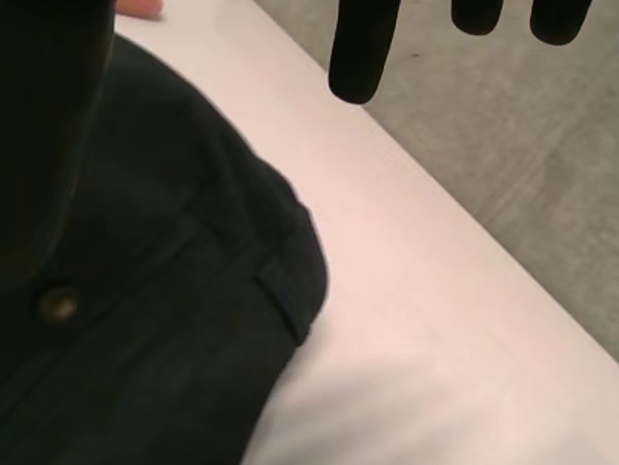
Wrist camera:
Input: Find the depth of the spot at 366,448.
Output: Relative to the camera, the spot at 366,448 sits at a depth of 0.336 m.
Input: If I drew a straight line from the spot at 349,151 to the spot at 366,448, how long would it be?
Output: The direct distance between the spot at 349,151 and the spot at 366,448 works out to 0.394 m.
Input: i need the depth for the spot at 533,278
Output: The spot at 533,278 sits 0.668 m from the camera.
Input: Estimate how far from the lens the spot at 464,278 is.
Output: The distance between the lens and the spot at 464,278 is 0.569 m.
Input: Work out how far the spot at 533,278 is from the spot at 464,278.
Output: A straight line from the spot at 533,278 to the spot at 464,278 would be 0.145 m long.
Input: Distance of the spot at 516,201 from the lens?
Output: Looking through the camera, the spot at 516,201 is about 0.679 m away.
